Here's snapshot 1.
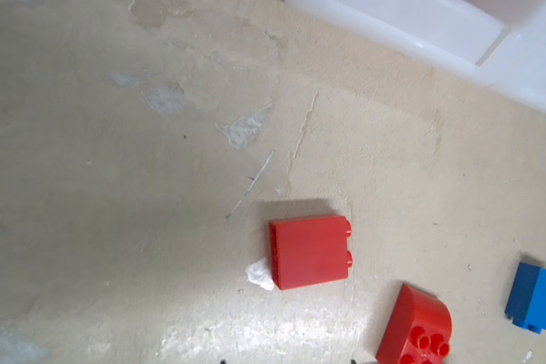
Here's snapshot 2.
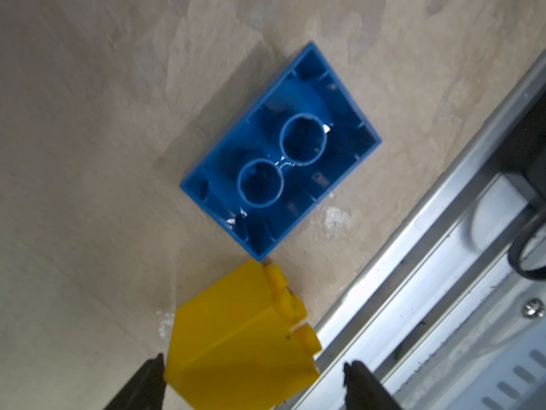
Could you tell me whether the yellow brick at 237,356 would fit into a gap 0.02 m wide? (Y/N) N
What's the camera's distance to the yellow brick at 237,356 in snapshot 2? About 0.086 m from the camera.
